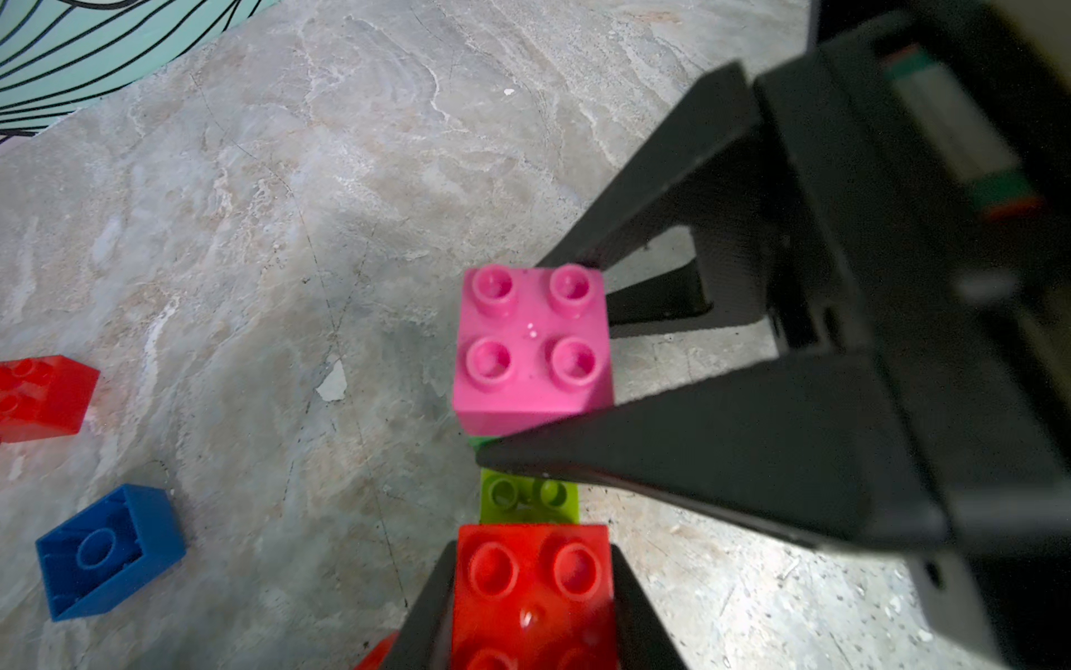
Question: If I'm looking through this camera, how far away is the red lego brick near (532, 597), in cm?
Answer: 7.6 centimeters, roughly.

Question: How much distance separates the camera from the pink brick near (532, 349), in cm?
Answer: It's roughly 8.0 centimeters from the lens.

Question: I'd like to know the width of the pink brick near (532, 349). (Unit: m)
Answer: roughly 0.033 meters

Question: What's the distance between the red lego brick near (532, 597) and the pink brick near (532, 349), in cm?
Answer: Roughly 4.7 centimeters.

